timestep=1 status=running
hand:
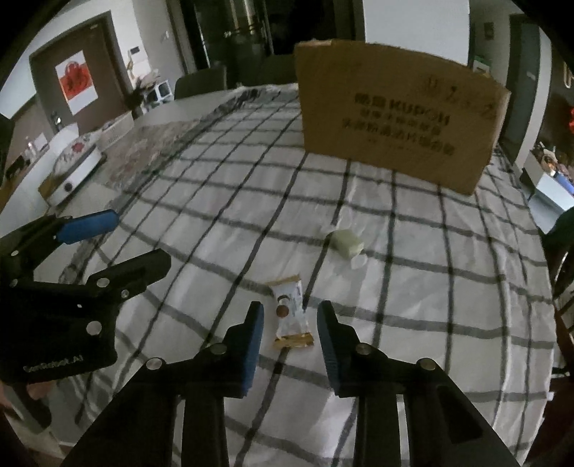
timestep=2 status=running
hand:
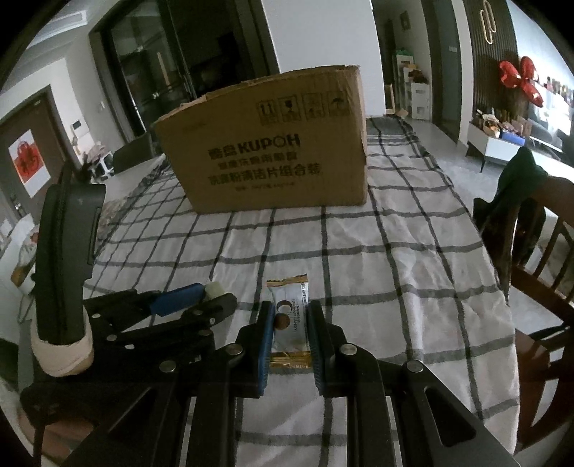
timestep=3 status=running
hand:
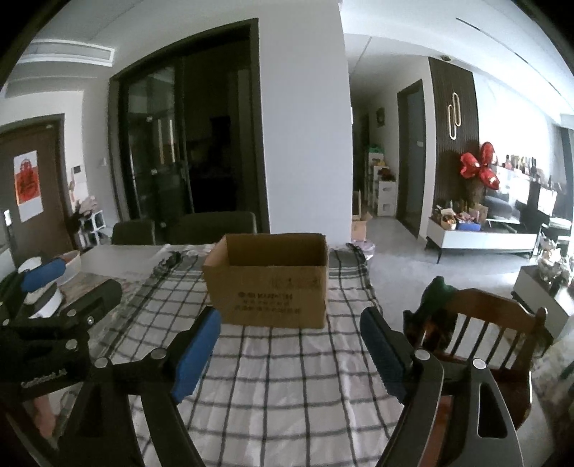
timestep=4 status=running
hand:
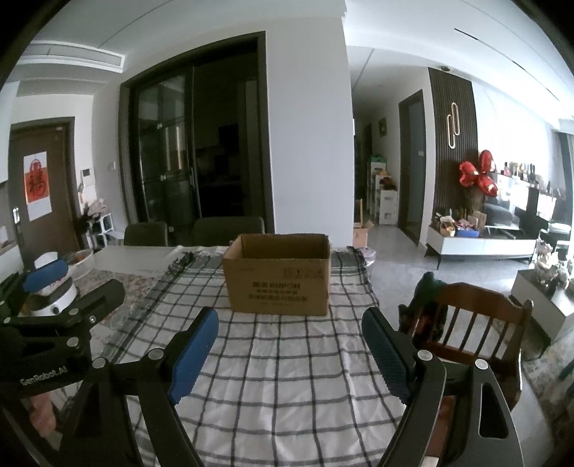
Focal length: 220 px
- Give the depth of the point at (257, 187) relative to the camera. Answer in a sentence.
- The distance from the camera to the point at (257, 187) is 1.718m.
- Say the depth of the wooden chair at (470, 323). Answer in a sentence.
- From the lens, the wooden chair at (470, 323) is about 0.409m away.
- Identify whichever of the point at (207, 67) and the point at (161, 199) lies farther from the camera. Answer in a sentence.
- Of the point at (207, 67) and the point at (161, 199), the more distant from the viewpoint is the point at (161, 199).
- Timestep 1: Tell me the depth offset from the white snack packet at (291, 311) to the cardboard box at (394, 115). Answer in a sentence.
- The cardboard box at (394, 115) is more remote from the camera than the white snack packet at (291, 311) by 0.033m.
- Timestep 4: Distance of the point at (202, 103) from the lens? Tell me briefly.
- The point at (202, 103) is at a depth of 1.493m.
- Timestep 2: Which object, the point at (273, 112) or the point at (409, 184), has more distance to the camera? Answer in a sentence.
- Of the point at (273, 112) and the point at (409, 184), the one with the larger depth is the point at (409, 184).
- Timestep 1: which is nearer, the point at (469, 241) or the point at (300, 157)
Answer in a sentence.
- Of the point at (300, 157) and the point at (469, 241), the one nearer the lens is the point at (469, 241).
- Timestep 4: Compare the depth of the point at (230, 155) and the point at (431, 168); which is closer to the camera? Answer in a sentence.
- Measured from the camera, the closer of the point at (230, 155) and the point at (431, 168) is the point at (230, 155).
